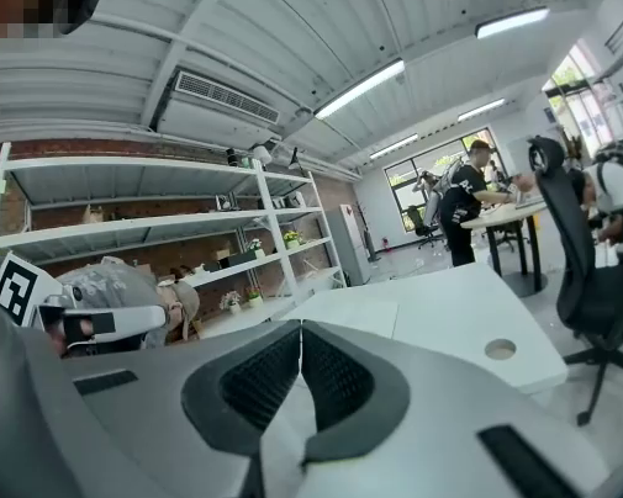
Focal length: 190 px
**Quick one: the spot at pixel column 399, row 307 or the spot at pixel column 364, row 184, which is farther out from the camera?**
the spot at pixel column 364, row 184

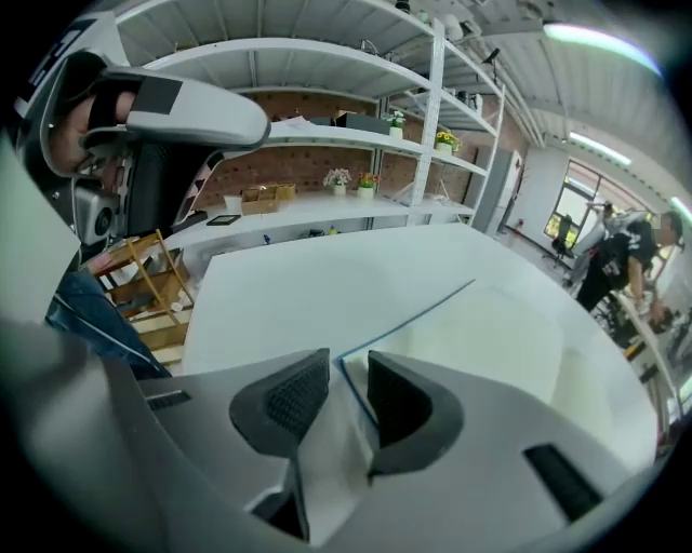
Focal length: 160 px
**Quick one: the spot at pixel column 439, row 198 or the notebook near column 492, row 335, which is farther out from the camera?**
the spot at pixel column 439, row 198

